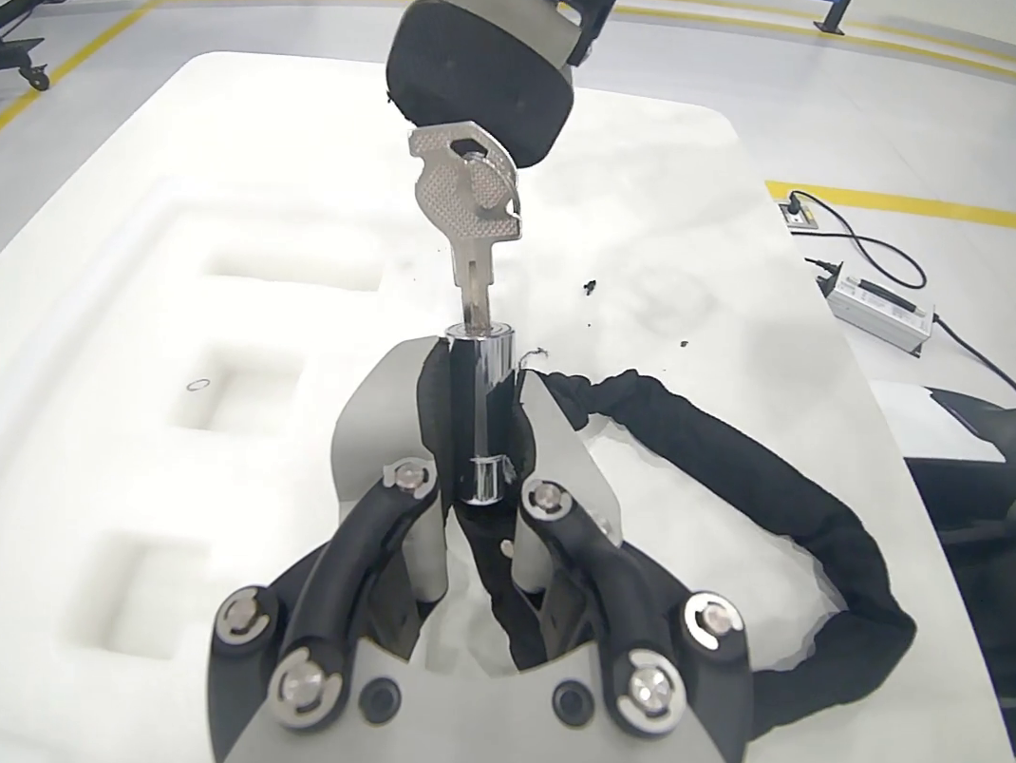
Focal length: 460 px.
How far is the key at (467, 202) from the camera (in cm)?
10.4
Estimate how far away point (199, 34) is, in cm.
199.2
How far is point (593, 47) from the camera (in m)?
2.046
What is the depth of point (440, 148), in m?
0.098
